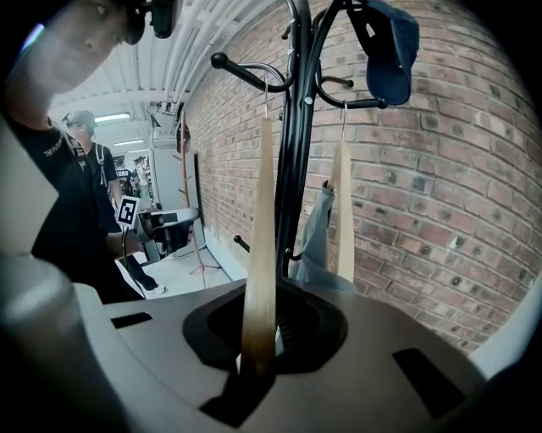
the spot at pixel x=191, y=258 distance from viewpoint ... 67.1 inches
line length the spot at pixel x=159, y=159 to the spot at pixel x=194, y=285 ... 61.0 inches
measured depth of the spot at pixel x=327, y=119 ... 14.3 inches
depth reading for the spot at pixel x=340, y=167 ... 5.6 inches
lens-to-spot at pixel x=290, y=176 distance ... 7.7 inches
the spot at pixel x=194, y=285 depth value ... 51.6 inches
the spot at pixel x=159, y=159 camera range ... 44.2 inches
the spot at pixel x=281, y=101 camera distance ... 18.3 inches
